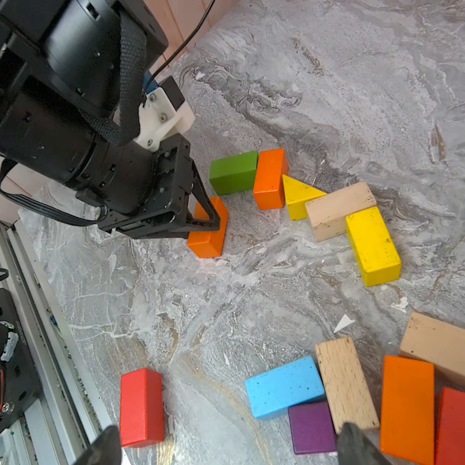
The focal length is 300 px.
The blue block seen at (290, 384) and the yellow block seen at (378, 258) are 122 millimeters apart.
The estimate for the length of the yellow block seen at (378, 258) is 63 millimeters.
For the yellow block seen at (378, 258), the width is 32 millimeters.
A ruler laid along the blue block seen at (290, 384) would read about 57 millimeters.
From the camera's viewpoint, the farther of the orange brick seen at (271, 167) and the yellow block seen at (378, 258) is the orange brick.
